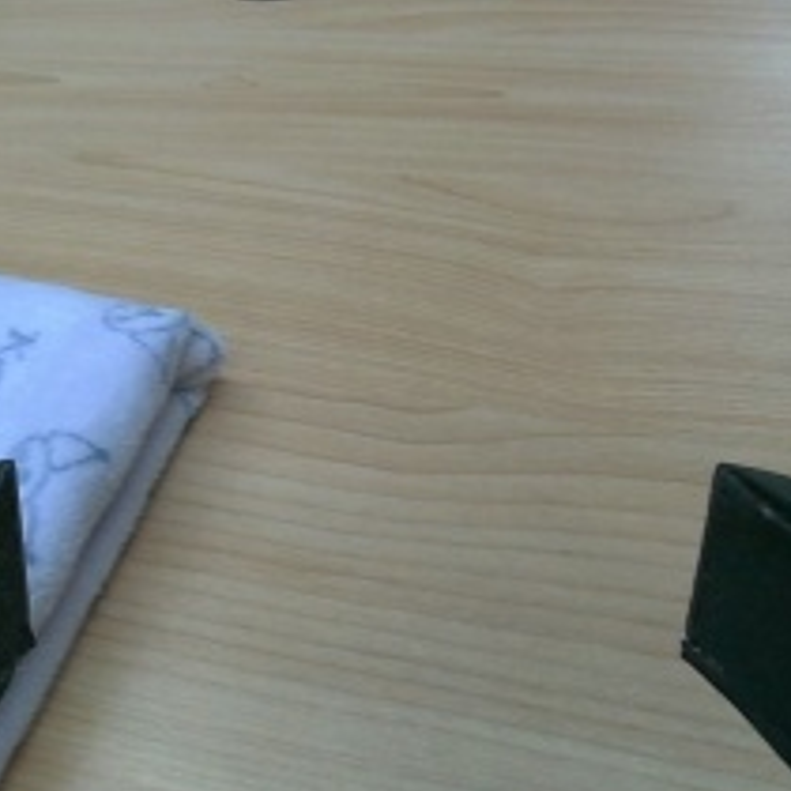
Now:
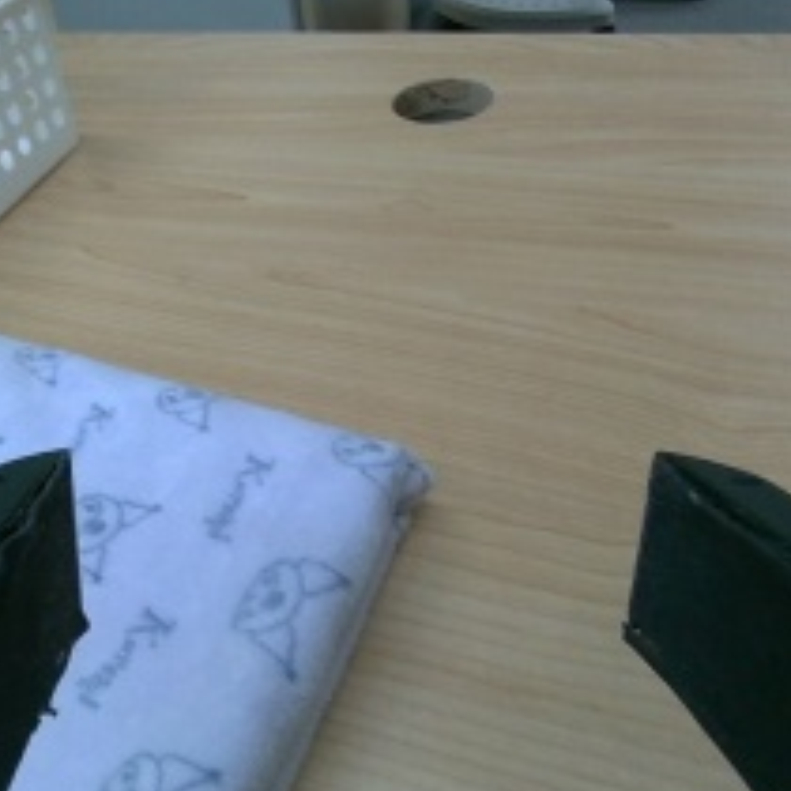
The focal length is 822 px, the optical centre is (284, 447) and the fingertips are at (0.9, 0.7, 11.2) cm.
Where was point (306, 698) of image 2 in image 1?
[51, 585]
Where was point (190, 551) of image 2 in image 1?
out of view
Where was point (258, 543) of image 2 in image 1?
[12, 422]
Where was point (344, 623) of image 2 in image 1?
[105, 503]
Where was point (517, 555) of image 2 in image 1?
[319, 428]
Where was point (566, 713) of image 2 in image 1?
[360, 589]
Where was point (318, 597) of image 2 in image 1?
[66, 471]
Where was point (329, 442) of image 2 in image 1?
[102, 311]
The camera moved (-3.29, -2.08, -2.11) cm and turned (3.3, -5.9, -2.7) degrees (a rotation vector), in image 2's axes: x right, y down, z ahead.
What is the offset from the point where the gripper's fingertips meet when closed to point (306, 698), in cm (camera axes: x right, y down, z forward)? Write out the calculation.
Same point in image 1: (51, 585)
Lens distortion: small
Corrected for the turn = (51, 585) rotated by (-3.3, 5.9, 2.7) degrees = (131, 621)
Disparity in x = 131 - 306 = -175 px
Pixels from centre = 131 - 284 = -153 px
Depth = (focal length × move right - pixels from centre × move ahead) / disparity = (822 × (-3.29) - (-153) × (-2.11)) / (-175) = (-2704.38 - 322.83) / (-175) = -3027.21 / (-175) = 17.3 cm
Right of the camera = (x - centre x) × depth / focal length = (306 - 284) × 17.3 / 822 = 0.5 cm
Down from the camera = (y - centre y) × depth / focal length = (698 - 447) × 17.3 / 822 = 5.3 cm
From the fingertips = (right, down, depth) - fingertips = (0.5, 5.3, 17.3) - (0.9, 0.7, 11.2) = (-0.4, 4.6, 6.1) cm
Between the fingers? no
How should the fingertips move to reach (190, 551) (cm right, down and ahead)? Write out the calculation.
Same point in image 1: out of view, so can't triangulate
Depth ≈ 20.4 cm
Right of the camera = (x - centre x) × depth / focal length = (190 - 284) × 20.4 / 822 = -2.3 cm
Down from the camera = (y - centre y) × depth / focal length = (551 - 447) × 20.4 / 822 = 2.6 cm
From the fingertips = (right, down, depth) - fingertips = (-2.3, 2.6, 20.4) - (0.9, 0.7, 11.2) = (-3.2, 1.9, 9.2) cm
Between the fingers? no
